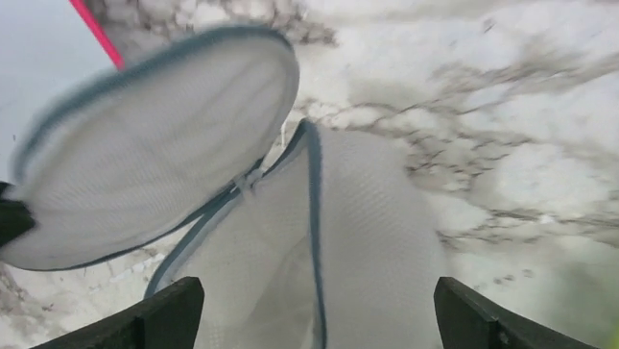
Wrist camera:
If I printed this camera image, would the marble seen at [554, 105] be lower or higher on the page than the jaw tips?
higher
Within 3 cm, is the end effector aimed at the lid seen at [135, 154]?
no
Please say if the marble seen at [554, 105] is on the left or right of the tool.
right
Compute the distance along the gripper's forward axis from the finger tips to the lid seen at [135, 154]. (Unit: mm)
40 mm
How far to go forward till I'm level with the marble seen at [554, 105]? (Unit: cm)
14.9 cm
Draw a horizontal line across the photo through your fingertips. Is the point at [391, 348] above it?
no
